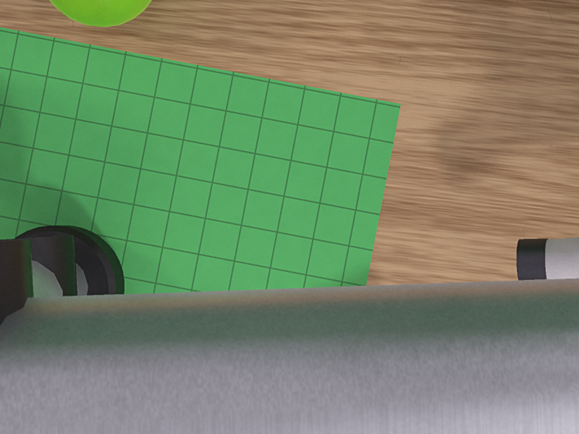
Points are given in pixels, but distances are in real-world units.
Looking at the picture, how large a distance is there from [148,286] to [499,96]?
29.4cm

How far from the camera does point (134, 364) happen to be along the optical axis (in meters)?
0.128

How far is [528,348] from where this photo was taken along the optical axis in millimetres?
139

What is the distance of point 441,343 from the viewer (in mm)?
137

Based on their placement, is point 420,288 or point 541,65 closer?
point 420,288

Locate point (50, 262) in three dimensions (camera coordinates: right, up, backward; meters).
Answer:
(-0.139, -0.026, -0.423)

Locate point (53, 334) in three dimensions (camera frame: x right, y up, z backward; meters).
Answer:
(-0.043, -0.021, -0.131)

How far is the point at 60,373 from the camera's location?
125 mm

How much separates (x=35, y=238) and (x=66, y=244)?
2.4 centimetres

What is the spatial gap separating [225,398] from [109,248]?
0.414m

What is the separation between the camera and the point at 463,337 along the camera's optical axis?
13.9cm

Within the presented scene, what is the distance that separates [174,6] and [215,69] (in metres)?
0.056

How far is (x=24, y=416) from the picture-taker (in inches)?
4.76

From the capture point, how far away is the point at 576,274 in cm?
43.5

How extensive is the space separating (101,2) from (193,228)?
168 millimetres

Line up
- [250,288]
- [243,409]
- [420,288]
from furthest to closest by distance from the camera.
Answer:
[250,288]
[420,288]
[243,409]

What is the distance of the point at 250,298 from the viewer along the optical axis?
0.480 feet

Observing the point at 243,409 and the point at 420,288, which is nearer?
the point at 243,409

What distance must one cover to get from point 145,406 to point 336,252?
0.413 meters

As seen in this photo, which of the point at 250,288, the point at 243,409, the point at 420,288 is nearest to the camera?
the point at 243,409

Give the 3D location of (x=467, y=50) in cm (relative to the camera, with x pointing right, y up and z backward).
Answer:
(13.2, 12.3, -53.5)

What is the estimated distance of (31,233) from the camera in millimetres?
499
